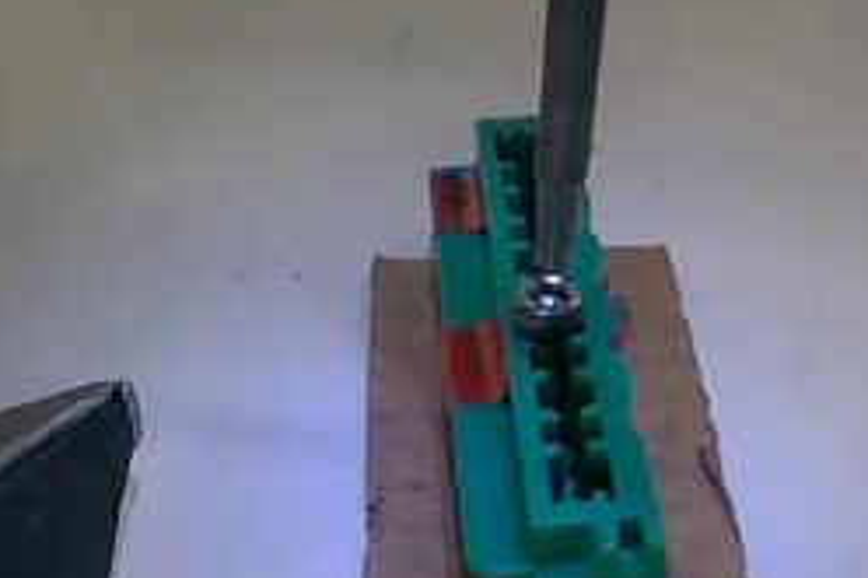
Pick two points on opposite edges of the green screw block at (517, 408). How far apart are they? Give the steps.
Real size ≈ 1.3 cm
Opposite edges: (450, 418), (630, 392)
Size in the image = √((630 - 450)² + (418 - 392)²) = 182 px
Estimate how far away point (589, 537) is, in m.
0.09
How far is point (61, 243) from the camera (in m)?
0.12
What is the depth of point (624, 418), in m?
0.09
